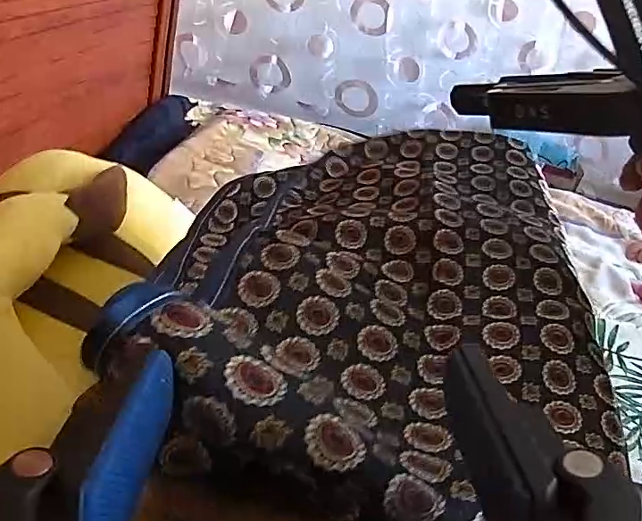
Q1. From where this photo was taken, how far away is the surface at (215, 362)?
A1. approximately 13.9cm

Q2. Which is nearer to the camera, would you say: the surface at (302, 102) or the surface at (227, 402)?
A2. the surface at (227, 402)

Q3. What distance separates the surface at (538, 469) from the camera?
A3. approximately 8.0cm

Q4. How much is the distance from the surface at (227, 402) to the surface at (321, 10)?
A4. approximately 197.7cm

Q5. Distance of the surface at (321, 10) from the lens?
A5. approximately 186.9cm

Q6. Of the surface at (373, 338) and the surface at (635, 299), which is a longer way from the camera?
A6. the surface at (635, 299)

